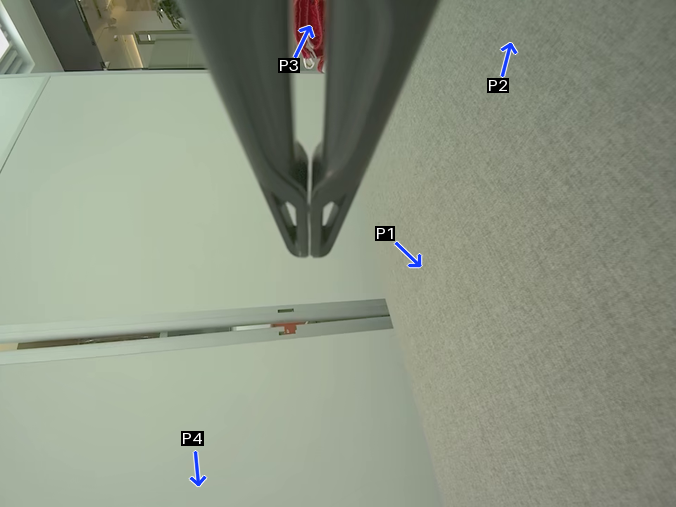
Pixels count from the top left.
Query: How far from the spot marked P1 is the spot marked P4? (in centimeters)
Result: 52.7
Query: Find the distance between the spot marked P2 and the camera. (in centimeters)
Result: 20.1
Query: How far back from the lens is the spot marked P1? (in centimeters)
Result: 32.8
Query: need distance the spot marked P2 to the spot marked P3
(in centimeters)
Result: 47.5
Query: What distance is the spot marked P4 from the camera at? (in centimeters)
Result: 53.7
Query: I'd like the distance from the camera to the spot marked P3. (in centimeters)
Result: 57.3
